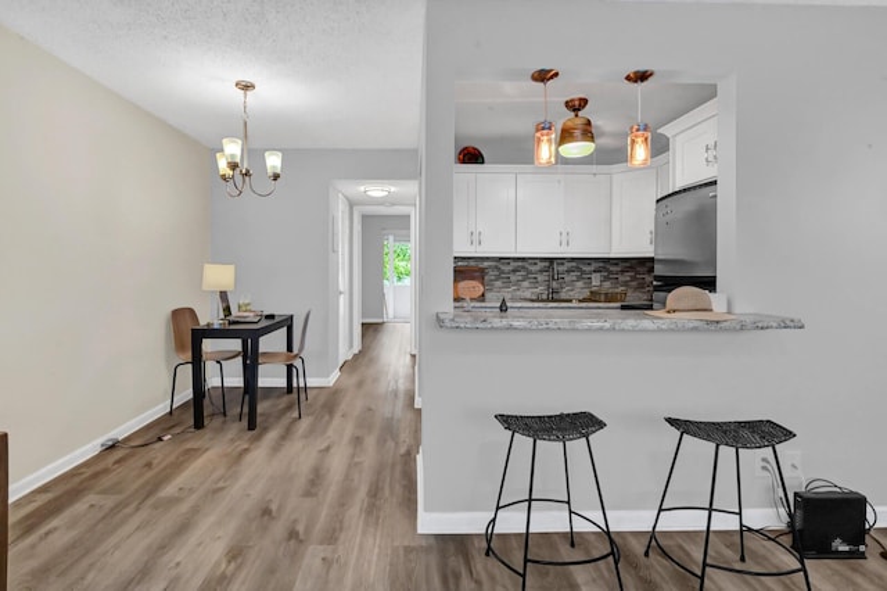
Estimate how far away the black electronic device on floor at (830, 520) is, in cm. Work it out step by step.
Opposite edges: (794, 521), (867, 521)
Physical span ≈ 31.0 cm
Span in the image = 867 - 794 = 73 px
Focal length ≈ 510 px
Depth = focal length × physical span / span in the image = 510 × 31.0 / 73 = 216.6 cm
